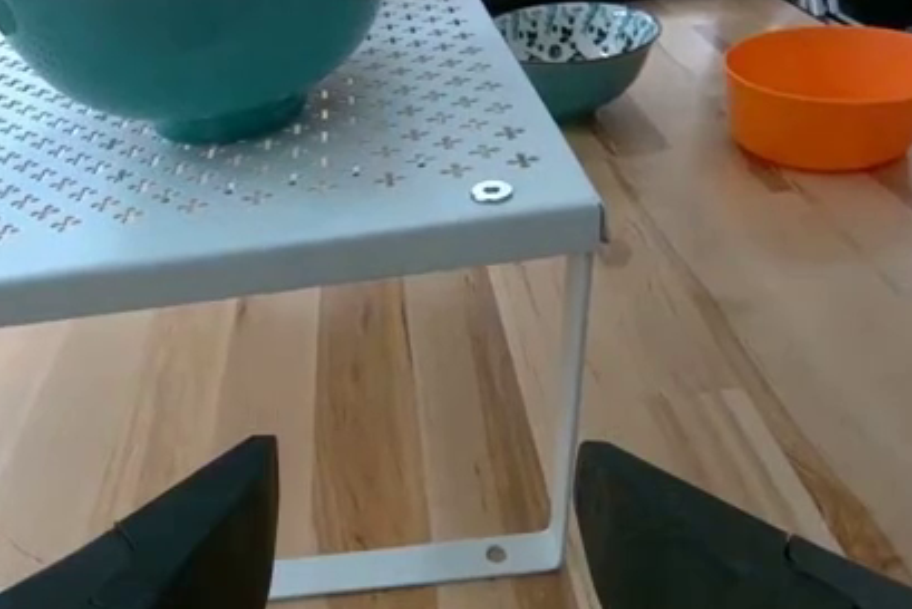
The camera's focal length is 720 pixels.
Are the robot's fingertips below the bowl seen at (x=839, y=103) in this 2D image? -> Yes.
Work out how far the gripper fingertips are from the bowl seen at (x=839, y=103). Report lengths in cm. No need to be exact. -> Approximately 38 cm.
